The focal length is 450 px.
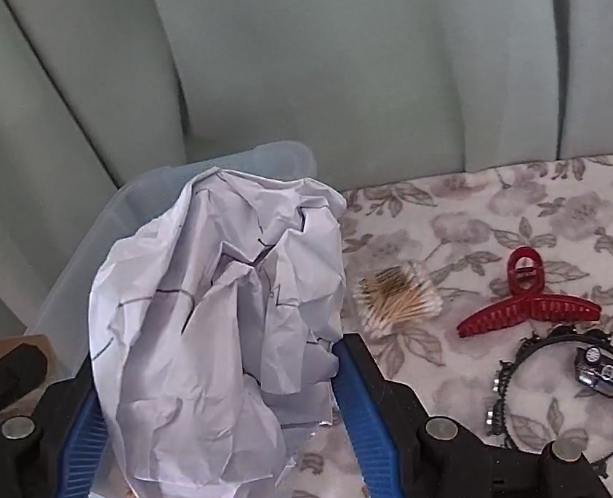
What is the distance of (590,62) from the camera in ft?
1.083

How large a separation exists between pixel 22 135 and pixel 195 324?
35.7 cm

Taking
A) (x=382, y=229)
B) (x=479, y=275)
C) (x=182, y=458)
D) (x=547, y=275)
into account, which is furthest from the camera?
(x=382, y=229)

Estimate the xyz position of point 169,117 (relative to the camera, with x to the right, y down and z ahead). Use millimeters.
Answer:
(-141, -138, 434)

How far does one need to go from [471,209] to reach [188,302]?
0.421 m

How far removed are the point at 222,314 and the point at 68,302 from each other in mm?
301

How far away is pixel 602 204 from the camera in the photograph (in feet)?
1.273

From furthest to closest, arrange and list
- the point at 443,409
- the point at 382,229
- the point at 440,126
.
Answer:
the point at 382,229 → the point at 440,126 → the point at 443,409

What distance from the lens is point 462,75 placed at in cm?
37.4

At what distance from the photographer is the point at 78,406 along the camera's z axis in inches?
3.12

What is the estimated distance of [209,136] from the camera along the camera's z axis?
1.523ft

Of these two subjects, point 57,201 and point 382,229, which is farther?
point 382,229

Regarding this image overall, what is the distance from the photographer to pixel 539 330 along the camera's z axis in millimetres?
337

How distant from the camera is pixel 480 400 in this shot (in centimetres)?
32.0

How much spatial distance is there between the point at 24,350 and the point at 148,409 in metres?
0.128

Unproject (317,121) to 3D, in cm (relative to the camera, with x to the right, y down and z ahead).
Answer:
(1.3, -12.9, 43.9)

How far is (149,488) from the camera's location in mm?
94

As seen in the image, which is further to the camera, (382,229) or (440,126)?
(382,229)

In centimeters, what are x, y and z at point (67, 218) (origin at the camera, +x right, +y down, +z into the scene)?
(-23.5, -2.9, 39.4)

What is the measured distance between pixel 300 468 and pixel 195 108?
35.9 centimetres

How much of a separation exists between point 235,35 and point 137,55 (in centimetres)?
10.4

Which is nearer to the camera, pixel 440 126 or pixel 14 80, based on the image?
pixel 14 80

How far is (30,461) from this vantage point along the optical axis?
62 millimetres
